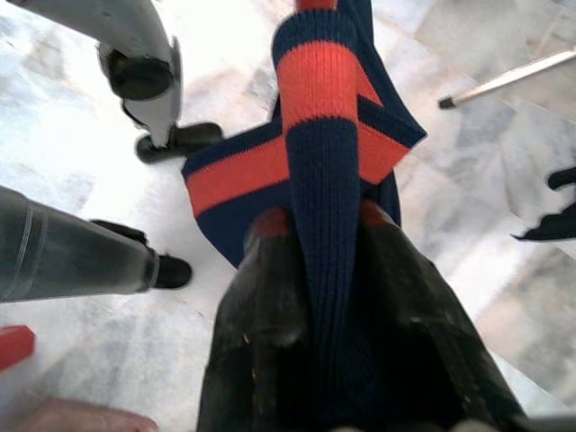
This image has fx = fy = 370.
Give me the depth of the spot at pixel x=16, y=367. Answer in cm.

68.6 centimetres

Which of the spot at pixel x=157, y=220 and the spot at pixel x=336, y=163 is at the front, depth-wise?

the spot at pixel x=336, y=163

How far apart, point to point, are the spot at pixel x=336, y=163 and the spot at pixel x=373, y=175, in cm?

3.7 centimetres

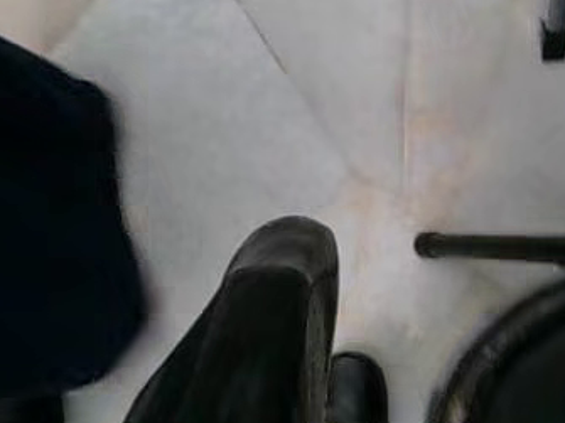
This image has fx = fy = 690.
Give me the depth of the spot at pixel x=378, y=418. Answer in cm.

57.5 centimetres

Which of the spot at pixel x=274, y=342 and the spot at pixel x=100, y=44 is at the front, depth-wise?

the spot at pixel x=274, y=342

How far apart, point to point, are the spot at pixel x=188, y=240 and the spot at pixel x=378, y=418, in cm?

23.4 centimetres

